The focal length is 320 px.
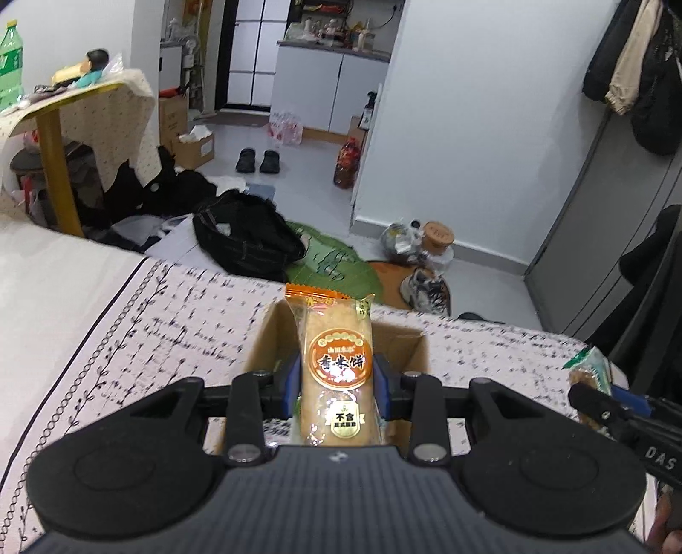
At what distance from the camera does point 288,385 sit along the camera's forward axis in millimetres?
108

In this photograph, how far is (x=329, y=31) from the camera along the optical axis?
1.799 meters

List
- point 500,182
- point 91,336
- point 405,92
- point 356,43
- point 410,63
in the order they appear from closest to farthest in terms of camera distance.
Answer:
point 91,336 → point 410,63 → point 405,92 → point 500,182 → point 356,43

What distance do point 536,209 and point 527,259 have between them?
0.285 m

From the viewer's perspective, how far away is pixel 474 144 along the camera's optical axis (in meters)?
1.095

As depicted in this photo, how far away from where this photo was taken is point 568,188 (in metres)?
1.104

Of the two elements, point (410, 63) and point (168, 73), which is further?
point (168, 73)

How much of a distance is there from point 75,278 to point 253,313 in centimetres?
31.2

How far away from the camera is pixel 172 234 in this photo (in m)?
0.966

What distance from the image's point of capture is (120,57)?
454 mm

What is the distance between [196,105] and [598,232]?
3.189 meters

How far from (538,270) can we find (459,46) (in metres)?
1.078

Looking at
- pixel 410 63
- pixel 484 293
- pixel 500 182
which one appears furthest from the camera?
pixel 484 293

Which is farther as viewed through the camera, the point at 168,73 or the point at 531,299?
the point at 168,73

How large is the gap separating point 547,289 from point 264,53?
9.316 ft

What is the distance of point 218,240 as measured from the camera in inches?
35.94

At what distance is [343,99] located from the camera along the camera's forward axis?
81.70 inches

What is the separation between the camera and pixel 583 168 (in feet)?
3.334

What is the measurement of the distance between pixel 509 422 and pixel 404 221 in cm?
138.3

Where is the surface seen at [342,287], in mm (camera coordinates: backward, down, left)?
(-1137, 12, -16)

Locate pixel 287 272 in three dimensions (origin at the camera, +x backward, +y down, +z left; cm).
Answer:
(-114.1, -4.2, 18.2)

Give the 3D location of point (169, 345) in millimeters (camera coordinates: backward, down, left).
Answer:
(-346, 75, 206)

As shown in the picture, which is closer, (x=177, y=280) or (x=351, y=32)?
(x=177, y=280)
